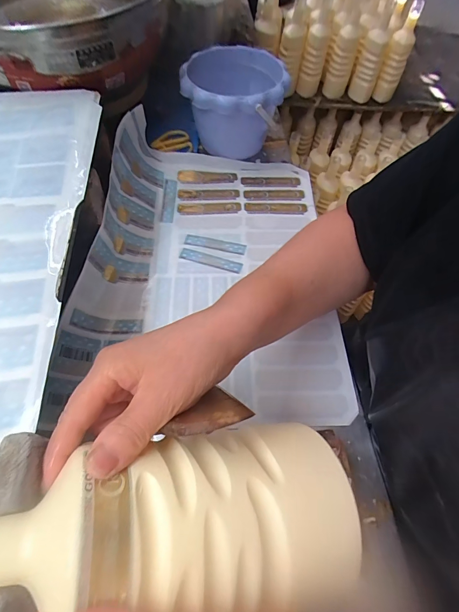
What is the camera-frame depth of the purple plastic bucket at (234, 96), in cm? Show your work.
Opposite edges: (234, 45), (234, 159)
Actual size parallel to the image plane ≈ 17.7 cm
Size in pixels = 159 - 45 = 114 px
Focal length ≈ 340 px
Depth = focal length × actual size / size in pixels = 340 × 17.7 / 114 = 52.8 cm
